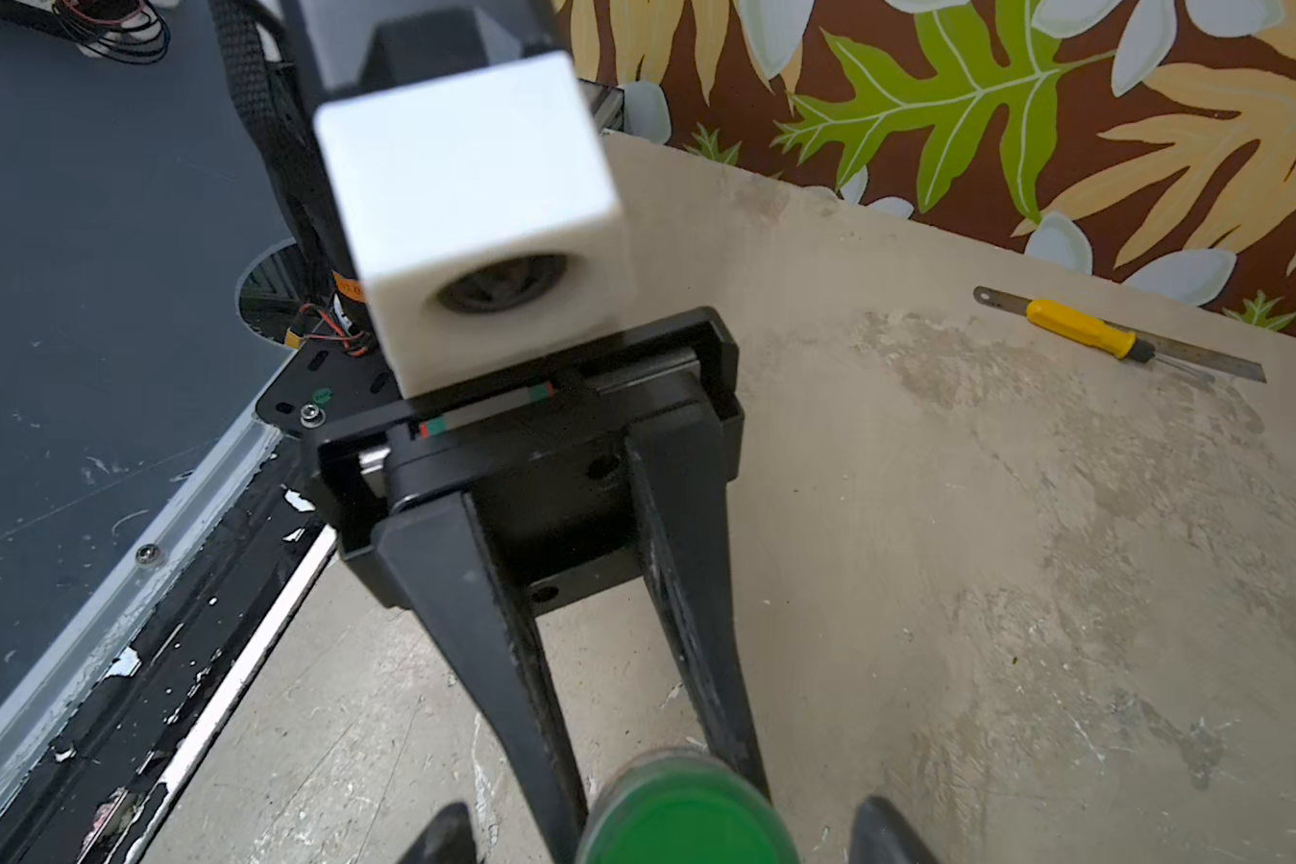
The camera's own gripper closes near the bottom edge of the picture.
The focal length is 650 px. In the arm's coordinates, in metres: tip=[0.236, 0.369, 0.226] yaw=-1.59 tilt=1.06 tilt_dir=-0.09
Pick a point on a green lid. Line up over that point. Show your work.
Green lid: pixel (687, 863)
Spot straight below the gripper: (665, 837)
Offset right in the image ≈ 0.002 m
Offset up in the image ≈ -0.003 m
Image right, in the arm's axes = (cos(yaw), sin(yaw)) = (cos(-1.59), sin(-1.59)) = (-0.019, -1.000)
Image up, in the arm's axes = (-sin(yaw), cos(yaw)) = (1.000, -0.019)
Move = offset right * image right + offset up * image up = 0.002 * (-0.019, -1.000) + (-0.003) * (1.000, -0.019) = (-0.003, -0.002) m
Target = tip + move = (0.236, 0.369) + (-0.003, -0.002) = (0.233, 0.367) m
Length of the move = sqrt((-0.003)^2 + (-0.002)^2) = 0.004 m
Lined up before moving (within 0.02 m)? 0.004 < 0.02, so yes
